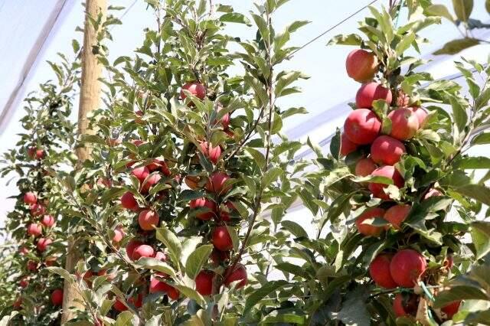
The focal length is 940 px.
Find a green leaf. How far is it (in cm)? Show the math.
Location: (458, 295)
Edge pixels: (436, 298), (482, 291)
Apparent span = sqrt((482 - 436)^2 + (298 - 291)^2) = 47 px
Actual span ≈ 8.4 cm
Distance = focal length * actual span / apparent span = 940 * 8.4 / 47 = 168.0 cm
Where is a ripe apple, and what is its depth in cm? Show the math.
Location: (362, 126)
Edge pixels: (345, 134), (379, 119)
Apparent span = sqrt((379 - 345)^2 + (134 - 119)^2) = 37 px
Actual span ≈ 7.9 cm
Distance = focal length * actual span / apparent span = 940 * 7.9 / 37 = 200.7 cm
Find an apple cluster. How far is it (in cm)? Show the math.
Location: (384, 166)
Edge pixels: (366, 51), (407, 313)
Apparent span = sqrt((407 - 366)^2 + (313 - 51)^2) = 265 px
Actual span ≈ 56.5 cm
Distance = focal length * actual span / apparent span = 940 * 56.5 / 265 = 200.4 cm
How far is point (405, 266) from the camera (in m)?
1.887
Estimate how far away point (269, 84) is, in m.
2.473
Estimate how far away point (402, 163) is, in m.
1.930
